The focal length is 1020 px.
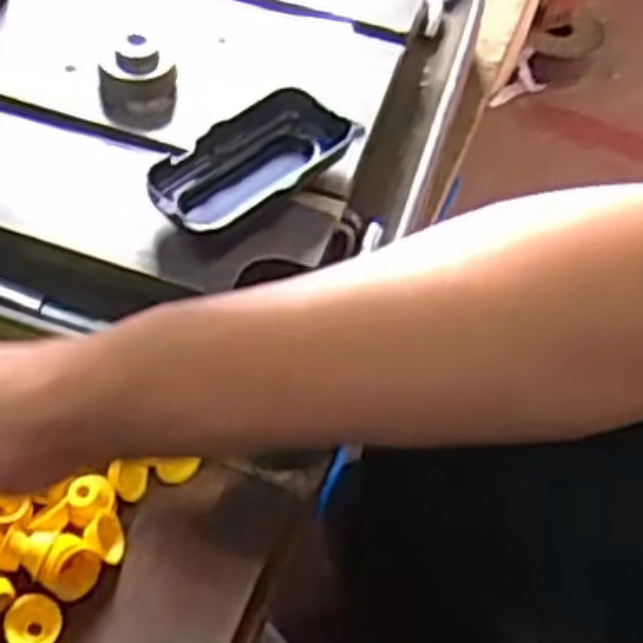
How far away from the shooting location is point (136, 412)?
35.7 cm

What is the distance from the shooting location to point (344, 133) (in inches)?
20.78

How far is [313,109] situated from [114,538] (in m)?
0.237

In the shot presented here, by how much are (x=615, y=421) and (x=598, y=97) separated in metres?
0.976

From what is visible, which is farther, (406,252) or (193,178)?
(193,178)

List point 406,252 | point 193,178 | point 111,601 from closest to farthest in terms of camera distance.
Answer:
1. point 406,252
2. point 111,601
3. point 193,178

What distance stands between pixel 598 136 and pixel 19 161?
0.864 meters

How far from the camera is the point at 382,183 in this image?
593 millimetres

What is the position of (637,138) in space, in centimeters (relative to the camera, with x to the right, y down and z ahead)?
(36.8, -21.9, 123.8)

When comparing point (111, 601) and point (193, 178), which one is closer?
point (111, 601)

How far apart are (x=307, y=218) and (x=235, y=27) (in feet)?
0.495

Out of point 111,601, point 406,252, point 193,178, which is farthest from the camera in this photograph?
point 193,178

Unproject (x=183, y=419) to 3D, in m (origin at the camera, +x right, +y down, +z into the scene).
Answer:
(-0.050, 0.035, 0.363)

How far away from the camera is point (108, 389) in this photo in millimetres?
350

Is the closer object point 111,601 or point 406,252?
point 406,252

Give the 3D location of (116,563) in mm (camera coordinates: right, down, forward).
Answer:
(-94, 109, 463)

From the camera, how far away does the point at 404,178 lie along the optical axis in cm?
59.2

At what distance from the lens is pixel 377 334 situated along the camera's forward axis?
1.213 ft

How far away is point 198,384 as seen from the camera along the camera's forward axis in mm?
360

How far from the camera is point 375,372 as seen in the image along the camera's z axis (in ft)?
1.217

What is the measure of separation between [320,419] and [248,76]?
0.950ft

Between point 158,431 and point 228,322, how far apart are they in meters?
0.047

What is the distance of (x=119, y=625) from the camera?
451 millimetres
